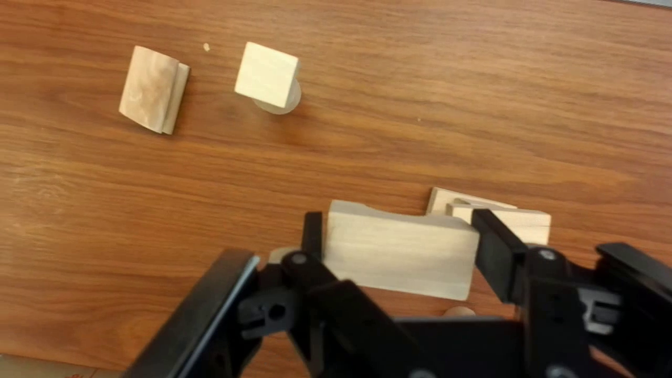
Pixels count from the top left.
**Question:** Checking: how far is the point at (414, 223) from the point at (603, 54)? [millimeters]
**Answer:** 245

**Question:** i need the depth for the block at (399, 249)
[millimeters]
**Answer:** 156

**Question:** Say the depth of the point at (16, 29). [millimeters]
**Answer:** 295

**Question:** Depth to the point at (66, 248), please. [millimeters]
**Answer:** 312

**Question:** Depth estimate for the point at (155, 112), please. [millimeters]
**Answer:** 270

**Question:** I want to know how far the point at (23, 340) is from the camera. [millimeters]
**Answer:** 322

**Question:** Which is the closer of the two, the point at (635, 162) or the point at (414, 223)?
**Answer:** point at (414, 223)

